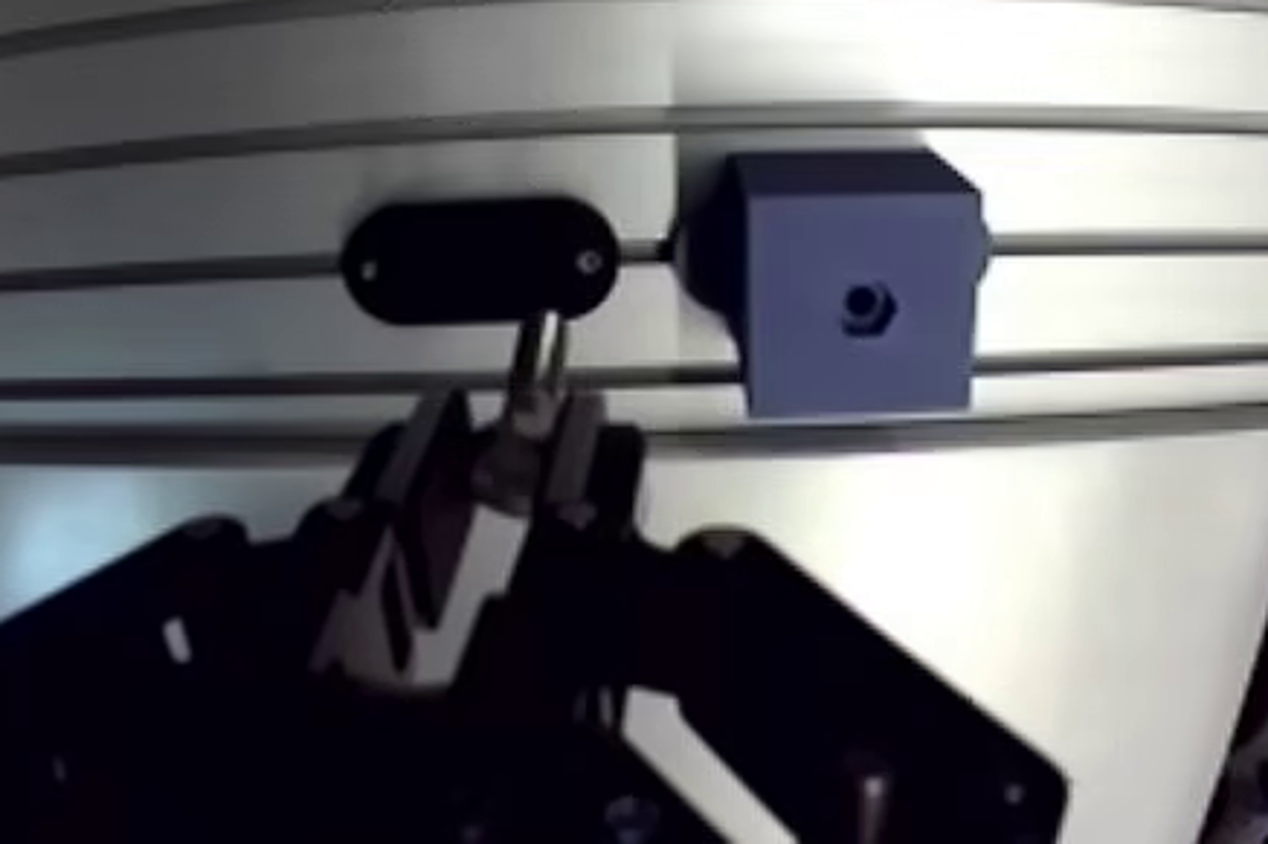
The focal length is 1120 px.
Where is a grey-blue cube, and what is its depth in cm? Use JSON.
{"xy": [863, 216], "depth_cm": 34.3}
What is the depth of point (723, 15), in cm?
38.7
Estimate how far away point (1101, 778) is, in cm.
51.0
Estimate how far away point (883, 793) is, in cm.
9.3
